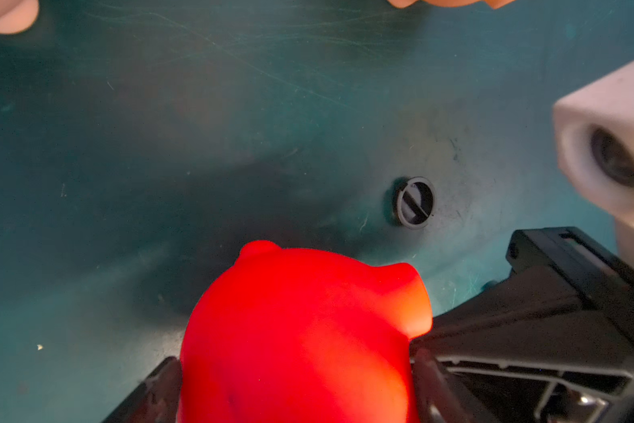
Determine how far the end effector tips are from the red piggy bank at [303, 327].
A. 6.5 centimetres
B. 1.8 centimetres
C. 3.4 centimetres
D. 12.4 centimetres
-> B
